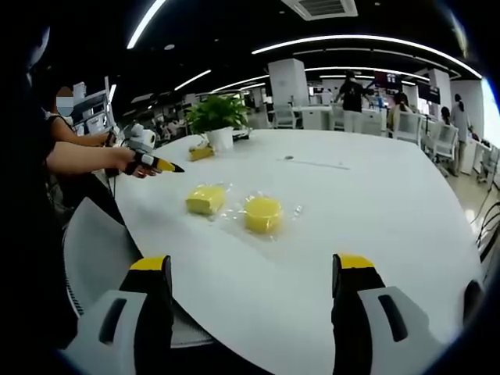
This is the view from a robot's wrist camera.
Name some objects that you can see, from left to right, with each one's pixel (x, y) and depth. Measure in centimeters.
- yellow object: [146, 263]; 8.4 cm
- yellow object: [196, 155]; 83.8 cm
- yellow object: [207, 199]; 38.8 cm
- green potted plant: [216, 117]; 80.0 cm
- yellow object: [263, 215]; 31.0 cm
- white chair: [284, 117]; 342.0 cm
- white chair: [337, 118]; 266.3 cm
- yellow object: [347, 261]; 8.6 cm

